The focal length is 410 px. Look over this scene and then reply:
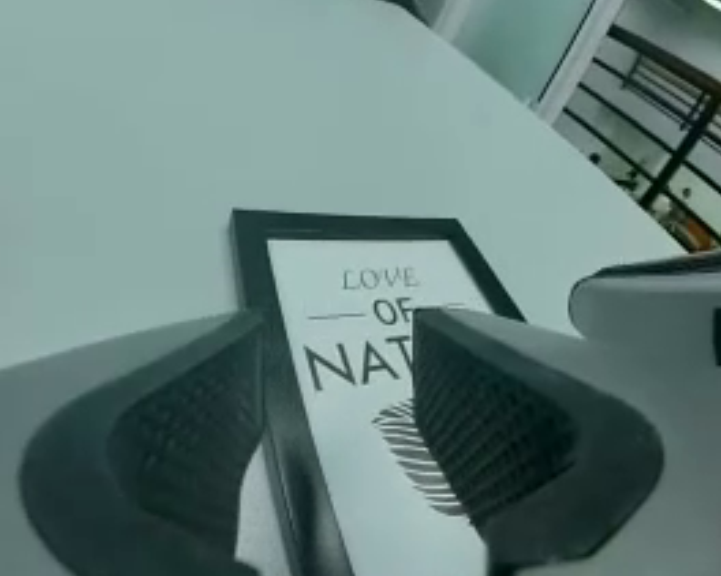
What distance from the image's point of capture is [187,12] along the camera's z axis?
0.40m

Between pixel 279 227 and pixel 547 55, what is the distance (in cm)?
253.2

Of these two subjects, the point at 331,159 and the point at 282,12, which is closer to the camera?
the point at 331,159

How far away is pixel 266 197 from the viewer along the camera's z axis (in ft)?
0.85

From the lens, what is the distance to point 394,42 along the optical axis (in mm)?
605

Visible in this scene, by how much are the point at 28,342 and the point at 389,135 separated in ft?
1.08

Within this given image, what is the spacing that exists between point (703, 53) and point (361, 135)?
27.005 ft

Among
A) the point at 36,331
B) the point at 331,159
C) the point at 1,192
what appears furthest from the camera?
the point at 331,159

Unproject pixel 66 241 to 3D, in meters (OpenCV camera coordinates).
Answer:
(-0.145, -0.013, 0.182)

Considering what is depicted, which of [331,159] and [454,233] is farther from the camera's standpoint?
[331,159]

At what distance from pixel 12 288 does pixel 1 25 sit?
296 millimetres

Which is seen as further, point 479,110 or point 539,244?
point 479,110

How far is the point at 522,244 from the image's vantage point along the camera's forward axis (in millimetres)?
335

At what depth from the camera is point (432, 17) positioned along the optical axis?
4.878ft

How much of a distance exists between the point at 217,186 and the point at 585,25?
2.48 meters

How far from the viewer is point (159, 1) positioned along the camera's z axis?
0.39 meters

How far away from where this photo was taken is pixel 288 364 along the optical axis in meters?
0.18

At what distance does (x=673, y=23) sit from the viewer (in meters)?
5.15

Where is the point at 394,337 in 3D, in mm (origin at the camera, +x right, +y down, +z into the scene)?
(16, 24, 212)

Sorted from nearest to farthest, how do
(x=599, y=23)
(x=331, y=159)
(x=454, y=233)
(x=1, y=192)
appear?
(x=1, y=192)
(x=454, y=233)
(x=331, y=159)
(x=599, y=23)

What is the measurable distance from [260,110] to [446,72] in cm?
39.6

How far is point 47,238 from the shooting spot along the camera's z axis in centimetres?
17.8

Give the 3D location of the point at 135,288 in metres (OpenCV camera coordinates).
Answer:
(-0.105, 0.006, 0.187)
